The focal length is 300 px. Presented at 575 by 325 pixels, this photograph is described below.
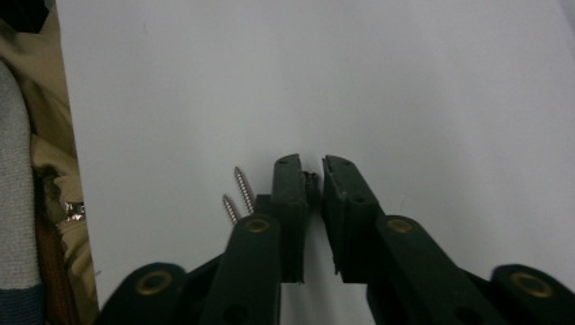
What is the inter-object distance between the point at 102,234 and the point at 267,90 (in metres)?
0.086

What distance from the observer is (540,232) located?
0.110 metres

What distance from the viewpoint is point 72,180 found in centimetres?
17.4

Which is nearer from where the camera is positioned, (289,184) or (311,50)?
(289,184)

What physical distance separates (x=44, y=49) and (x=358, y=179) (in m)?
0.226

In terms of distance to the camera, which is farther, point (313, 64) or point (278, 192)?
point (313, 64)

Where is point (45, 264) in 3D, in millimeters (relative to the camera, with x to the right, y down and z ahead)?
(-136, 58, 165)

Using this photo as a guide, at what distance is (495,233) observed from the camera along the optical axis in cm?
11.0

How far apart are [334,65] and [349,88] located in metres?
0.012

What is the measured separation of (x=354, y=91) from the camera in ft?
0.396

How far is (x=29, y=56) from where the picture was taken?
18.9 centimetres

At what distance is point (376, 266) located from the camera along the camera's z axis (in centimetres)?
7.0

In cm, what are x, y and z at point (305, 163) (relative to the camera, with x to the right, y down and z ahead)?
(0.7, 0.0, 11.6)

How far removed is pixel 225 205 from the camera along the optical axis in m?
0.113

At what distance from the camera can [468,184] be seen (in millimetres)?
113

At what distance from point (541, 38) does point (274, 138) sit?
4.74 inches

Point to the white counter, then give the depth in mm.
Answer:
(407, 81), 121 mm
